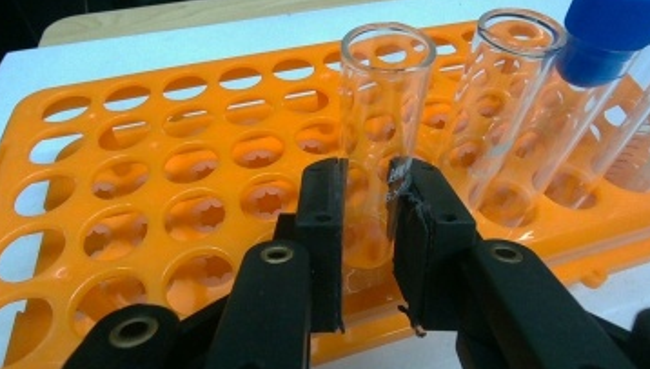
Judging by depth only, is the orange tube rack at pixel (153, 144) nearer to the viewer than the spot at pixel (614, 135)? No
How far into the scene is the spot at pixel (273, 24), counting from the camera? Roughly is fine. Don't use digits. Two hundred ninety-two millimetres
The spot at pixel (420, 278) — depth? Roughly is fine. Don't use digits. Eighty millimetres
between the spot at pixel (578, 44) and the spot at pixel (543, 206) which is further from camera The spot at pixel (543, 206)
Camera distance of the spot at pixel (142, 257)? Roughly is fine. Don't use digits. One hundred ten millimetres
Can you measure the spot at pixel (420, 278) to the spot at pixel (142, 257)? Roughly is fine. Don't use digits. Seventy-six millimetres
